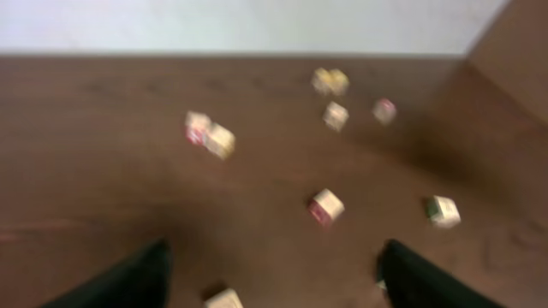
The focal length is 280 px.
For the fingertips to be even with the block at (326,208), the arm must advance 23.8 centimetres.
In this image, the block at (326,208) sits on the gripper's right.
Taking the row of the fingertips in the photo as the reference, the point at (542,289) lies below it.
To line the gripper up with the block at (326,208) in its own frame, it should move 6.9 centimetres right and 16.1 centimetres down.
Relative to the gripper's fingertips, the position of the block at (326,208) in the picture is higher.
